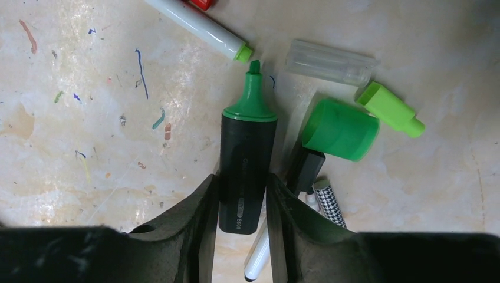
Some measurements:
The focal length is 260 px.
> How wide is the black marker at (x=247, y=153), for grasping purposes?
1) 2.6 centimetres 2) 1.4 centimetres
1
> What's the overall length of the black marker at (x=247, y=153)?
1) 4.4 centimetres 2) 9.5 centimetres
2
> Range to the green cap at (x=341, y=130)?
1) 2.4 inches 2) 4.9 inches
2
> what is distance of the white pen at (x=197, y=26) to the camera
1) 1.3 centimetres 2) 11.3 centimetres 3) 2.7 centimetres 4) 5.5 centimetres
2
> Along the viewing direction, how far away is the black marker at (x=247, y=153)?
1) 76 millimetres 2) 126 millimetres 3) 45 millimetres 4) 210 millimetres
2
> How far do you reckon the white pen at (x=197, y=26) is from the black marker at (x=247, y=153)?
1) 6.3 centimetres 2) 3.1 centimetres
1
